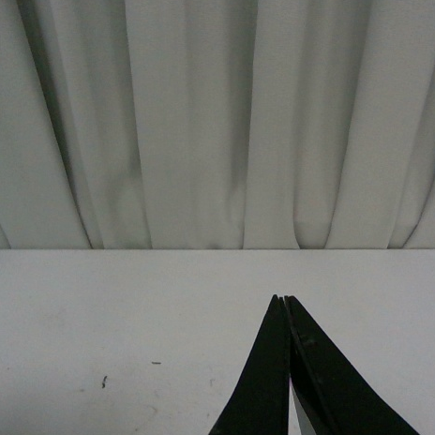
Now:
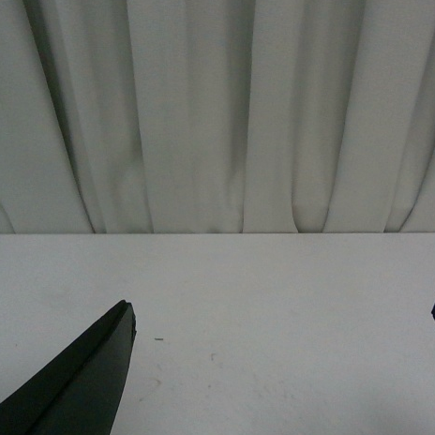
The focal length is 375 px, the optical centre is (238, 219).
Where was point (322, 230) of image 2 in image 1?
[325, 246]
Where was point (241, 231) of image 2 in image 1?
[241, 247]
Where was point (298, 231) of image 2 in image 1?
[300, 247]
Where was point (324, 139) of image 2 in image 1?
[327, 154]
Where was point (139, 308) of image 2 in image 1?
[136, 329]
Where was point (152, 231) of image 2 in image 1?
[150, 246]
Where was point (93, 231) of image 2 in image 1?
[90, 246]
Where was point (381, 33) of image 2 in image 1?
[385, 48]
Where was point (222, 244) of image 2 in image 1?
[222, 260]
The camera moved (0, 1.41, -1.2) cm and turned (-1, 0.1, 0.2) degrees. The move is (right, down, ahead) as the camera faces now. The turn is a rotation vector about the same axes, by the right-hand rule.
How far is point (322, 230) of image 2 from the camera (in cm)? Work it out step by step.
Match in image 1: (325, 246)
Lens distortion: small
With the camera's turn undone = (325, 246) rotated by (1, -0.1, -0.2) degrees = (324, 239)
Disparity in y = 239 - 230 = 9 px, too small to triangulate
Depth by eye ~ 59.0 cm
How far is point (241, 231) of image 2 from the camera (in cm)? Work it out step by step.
Match in image 1: (241, 247)
Lens distortion: small
With the camera's turn undone = (241, 247) rotated by (1, -0.1, -0.2) degrees = (240, 240)
Disparity in y = 240 - 231 = 9 px, too small to triangulate
Depth by eye ~ 58.8 cm
